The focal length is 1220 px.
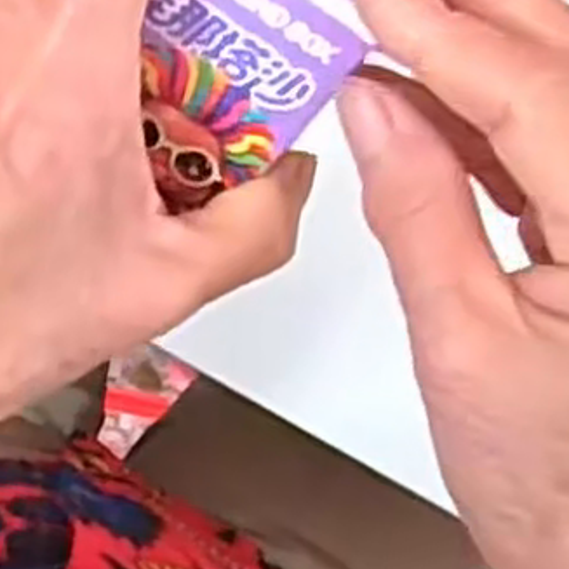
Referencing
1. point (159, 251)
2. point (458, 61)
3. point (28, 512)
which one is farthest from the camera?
point (28, 512)

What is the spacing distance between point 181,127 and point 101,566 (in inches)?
7.28

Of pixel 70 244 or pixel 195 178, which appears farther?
pixel 195 178

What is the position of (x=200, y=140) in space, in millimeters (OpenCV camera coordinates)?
(-18, -31, 271)

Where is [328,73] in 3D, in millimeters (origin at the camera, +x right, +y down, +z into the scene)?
(8, -42, 256)

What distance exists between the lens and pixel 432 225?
24.6 centimetres

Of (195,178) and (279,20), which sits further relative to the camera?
(195,178)

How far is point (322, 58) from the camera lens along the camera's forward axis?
254mm

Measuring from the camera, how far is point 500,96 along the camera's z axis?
0.757 ft

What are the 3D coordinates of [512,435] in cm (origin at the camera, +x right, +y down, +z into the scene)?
(4.4, 3.0, 24.3)

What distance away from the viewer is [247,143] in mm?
270

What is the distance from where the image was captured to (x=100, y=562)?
399mm

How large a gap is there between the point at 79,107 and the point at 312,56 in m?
0.05

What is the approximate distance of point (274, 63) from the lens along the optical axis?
257mm

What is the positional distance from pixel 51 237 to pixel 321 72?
0.06m

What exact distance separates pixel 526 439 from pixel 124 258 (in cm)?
9.0

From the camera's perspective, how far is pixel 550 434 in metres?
0.24

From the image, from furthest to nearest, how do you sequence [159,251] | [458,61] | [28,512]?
1. [28,512]
2. [159,251]
3. [458,61]

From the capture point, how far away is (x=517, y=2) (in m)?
0.25

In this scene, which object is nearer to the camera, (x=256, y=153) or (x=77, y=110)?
(x=77, y=110)

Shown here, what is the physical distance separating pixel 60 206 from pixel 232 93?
45 millimetres

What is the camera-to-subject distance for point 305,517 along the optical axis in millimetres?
538

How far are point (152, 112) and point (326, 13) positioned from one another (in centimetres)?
4.4
